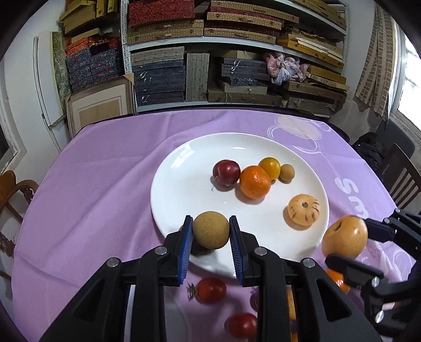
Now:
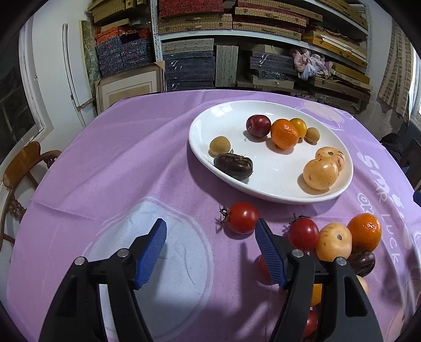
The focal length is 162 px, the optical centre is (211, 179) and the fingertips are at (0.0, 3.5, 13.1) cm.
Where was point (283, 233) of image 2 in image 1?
[252, 295]
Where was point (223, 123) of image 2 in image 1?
[185, 172]
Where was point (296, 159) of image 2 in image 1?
[268, 210]
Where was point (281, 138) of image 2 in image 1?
[251, 191]
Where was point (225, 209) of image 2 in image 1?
[192, 286]
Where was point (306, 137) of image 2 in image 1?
[280, 177]
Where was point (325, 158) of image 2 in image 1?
[298, 214]
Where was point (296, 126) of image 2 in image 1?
[268, 170]
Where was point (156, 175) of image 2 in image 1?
[126, 241]
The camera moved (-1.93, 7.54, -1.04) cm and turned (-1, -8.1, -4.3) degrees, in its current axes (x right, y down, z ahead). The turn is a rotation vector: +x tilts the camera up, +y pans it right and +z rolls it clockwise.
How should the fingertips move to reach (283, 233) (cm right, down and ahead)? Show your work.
Same point in image 1: (252, 295)
Lens distortion: too large to triangulate
Depth ≈ 15.0 cm
Right of the camera ≈ 7.5 cm
Down from the camera ≈ 5.6 cm
From the fingertips = (right, down, depth) - fingertips = (7.5, 5.6, 15.0) - (0.0, 3.5, 13.1) = (7.5, 2.1, 1.9) cm
Between the fingers? no
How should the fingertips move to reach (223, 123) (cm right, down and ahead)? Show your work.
Same point in image 1: (185, 172)
Lens distortion: small
With the camera's turn undone = (185, 172) rotated by (1, 8.1, 4.3) degrees = (209, 168)
Disparity in y = 168 - 123 = 45 px
Pixels from centre = 168 - 179 = -11 px
Depth = (focal length * move down - pixels from centre * move ahead) / disparity = (162 * 7.54 - (-11) * (-1.04)) / 45 = (1221.48 - 11.44) / 45 = 1210.04 / 45 = 26.9 cm
Right of the camera ≈ 2.1 cm
Down from the camera ≈ -9.7 cm
From the fingertips = (right, down, depth) - fingertips = (2.1, -9.7, 26.9) - (0.0, 3.5, 13.1) = (2.1, -13.2, 13.8) cm
Between the fingers? no
